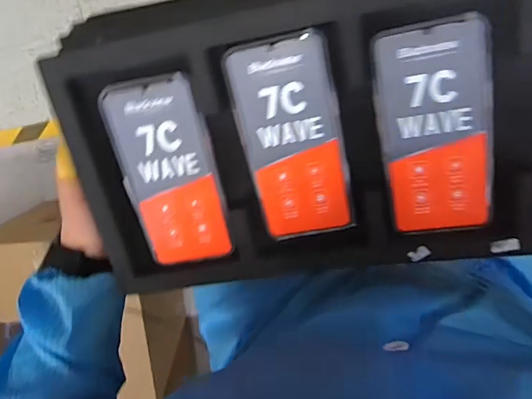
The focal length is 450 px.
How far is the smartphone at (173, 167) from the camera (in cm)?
38.6
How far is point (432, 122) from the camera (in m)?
0.34
